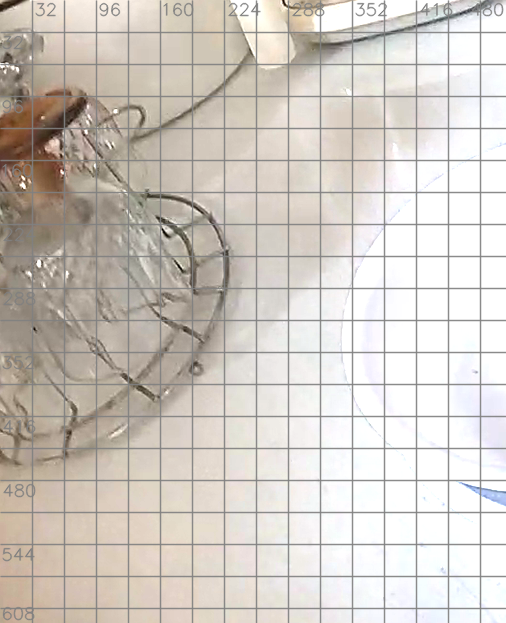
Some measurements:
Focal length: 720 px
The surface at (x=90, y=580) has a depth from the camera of 28.8 centimeters.
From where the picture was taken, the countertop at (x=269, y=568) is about 26.0 centimeters away.
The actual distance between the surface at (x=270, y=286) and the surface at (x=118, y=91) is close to 18.9 centimeters.
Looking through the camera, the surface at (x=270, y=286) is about 34.8 centimeters away.
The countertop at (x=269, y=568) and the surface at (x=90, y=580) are 8.3 centimeters apart.
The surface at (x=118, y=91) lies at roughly 44.5 centimeters from the camera.
